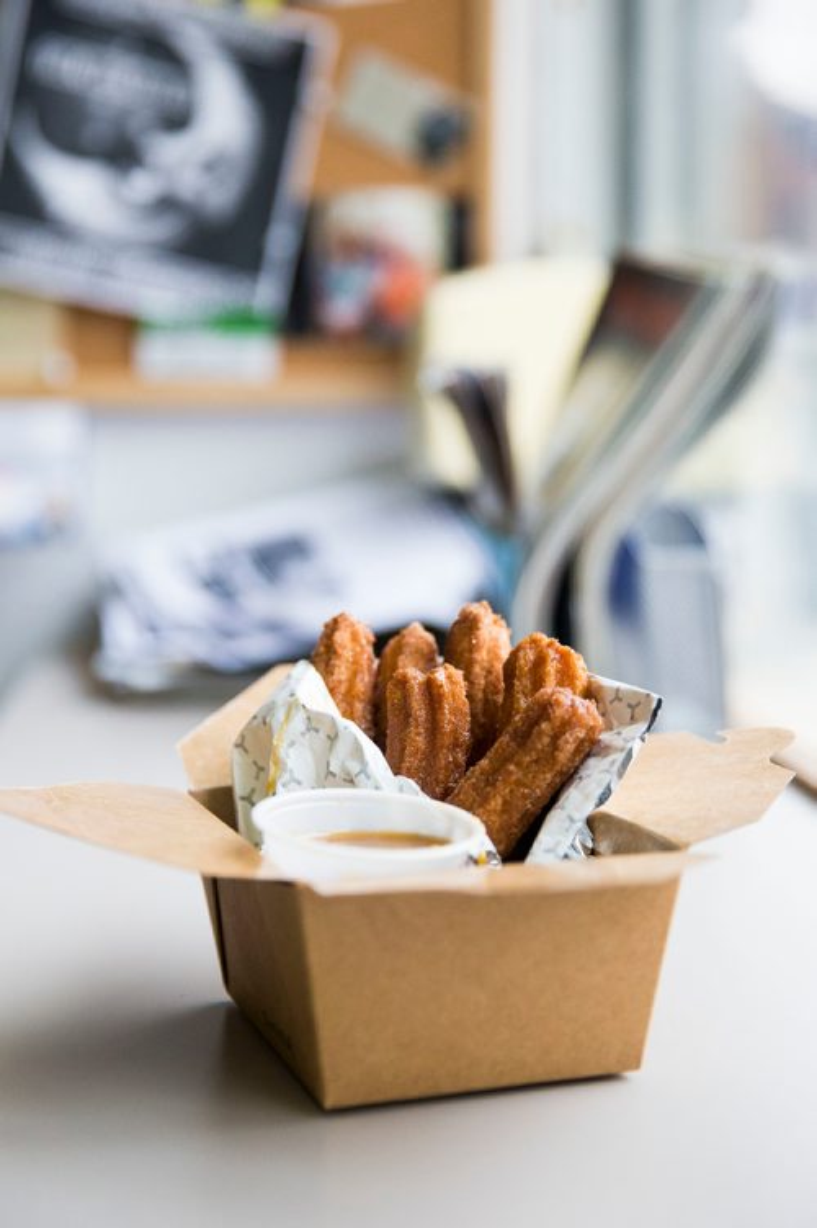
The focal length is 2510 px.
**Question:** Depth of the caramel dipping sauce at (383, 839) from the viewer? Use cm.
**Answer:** 69.1 cm

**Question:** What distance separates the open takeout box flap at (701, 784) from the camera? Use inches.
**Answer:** 28.7 in

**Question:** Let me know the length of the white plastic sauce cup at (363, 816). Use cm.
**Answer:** 6.3 cm

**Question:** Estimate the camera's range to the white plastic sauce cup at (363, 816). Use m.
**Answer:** 0.694 m

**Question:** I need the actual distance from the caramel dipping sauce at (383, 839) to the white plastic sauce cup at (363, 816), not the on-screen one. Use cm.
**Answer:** 0.9 cm

